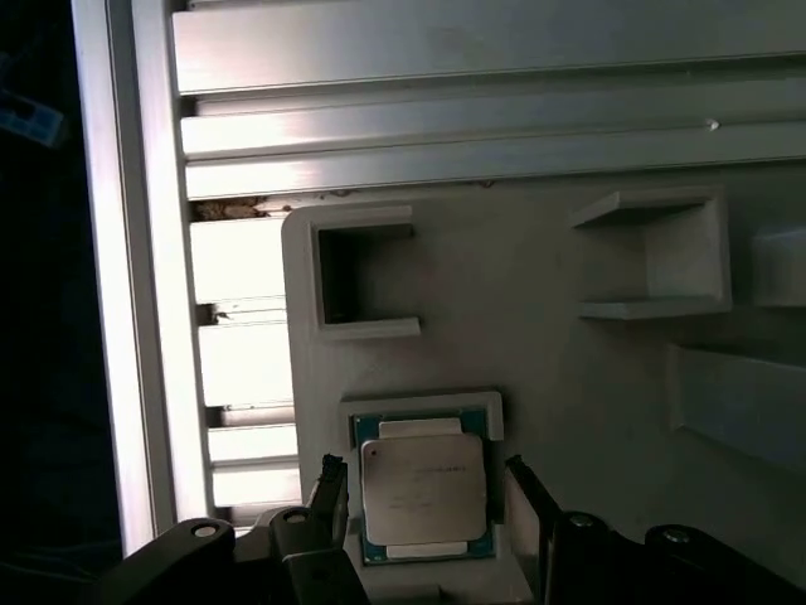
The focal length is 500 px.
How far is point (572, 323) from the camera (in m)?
0.186
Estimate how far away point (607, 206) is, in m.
0.154
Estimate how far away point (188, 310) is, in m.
0.192
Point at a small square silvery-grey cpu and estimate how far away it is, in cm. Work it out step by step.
Position in the image: (423, 484)
Endpoints: (362, 493), (485, 486)
Size in pixels = √((485 − 362)² + (493 − 486)²) = 123 px
True size ≈ 4.3 cm
Distance = focal length × true size ÷ size in pixels = 500 × 4.3 ÷ 123 = 17.5 cm
